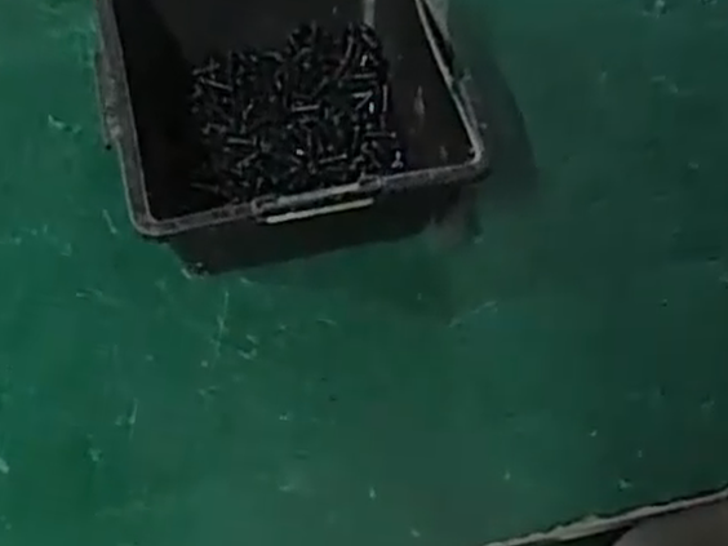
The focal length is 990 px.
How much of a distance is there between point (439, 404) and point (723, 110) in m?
0.18

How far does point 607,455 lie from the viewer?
0.35 meters

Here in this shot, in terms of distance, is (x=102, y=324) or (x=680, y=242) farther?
(x=680, y=242)

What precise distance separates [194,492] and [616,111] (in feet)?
0.75

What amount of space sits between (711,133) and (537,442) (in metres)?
0.15

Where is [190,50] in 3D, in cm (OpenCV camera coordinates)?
(-7.0, -9.0, 39.8)

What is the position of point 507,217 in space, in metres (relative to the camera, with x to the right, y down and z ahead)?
(0.054, -0.021, 0.386)

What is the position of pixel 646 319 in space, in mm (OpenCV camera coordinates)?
(104, 18, 380)

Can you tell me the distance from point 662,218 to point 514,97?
0.08 meters

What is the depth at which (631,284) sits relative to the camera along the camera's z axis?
384 mm

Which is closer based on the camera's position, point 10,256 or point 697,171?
point 10,256

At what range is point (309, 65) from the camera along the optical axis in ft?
1.30

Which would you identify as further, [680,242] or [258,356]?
[680,242]

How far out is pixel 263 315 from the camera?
1.185 feet

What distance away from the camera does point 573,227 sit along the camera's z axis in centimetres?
38.9

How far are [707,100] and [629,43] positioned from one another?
40 mm

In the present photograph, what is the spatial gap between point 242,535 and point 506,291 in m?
0.13

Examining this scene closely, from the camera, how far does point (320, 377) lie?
350mm

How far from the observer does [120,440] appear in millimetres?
335

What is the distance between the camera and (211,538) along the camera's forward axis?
321 millimetres

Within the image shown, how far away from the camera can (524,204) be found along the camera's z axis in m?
0.39
